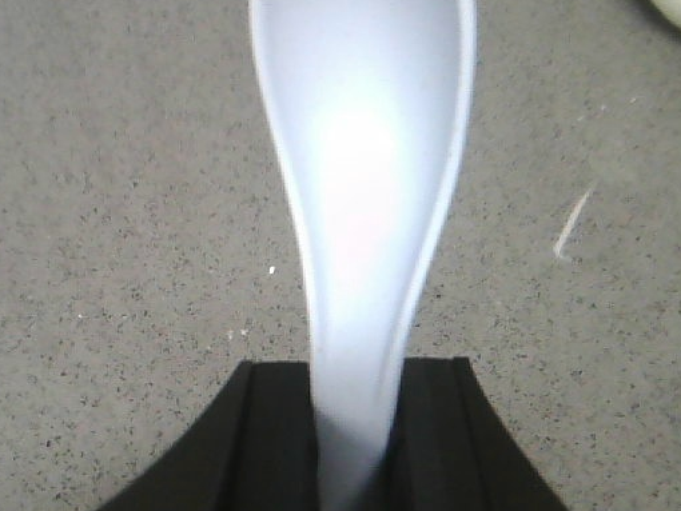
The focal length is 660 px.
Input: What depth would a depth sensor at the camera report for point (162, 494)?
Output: 75 millimetres
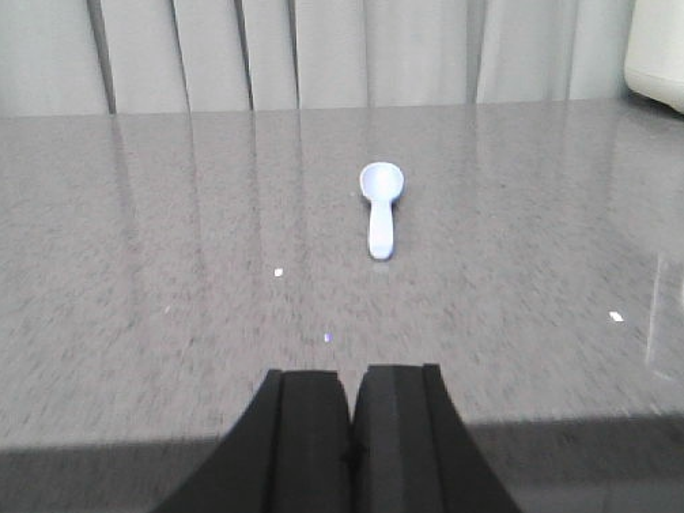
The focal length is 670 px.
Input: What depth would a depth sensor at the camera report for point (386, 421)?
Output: 97 millimetres
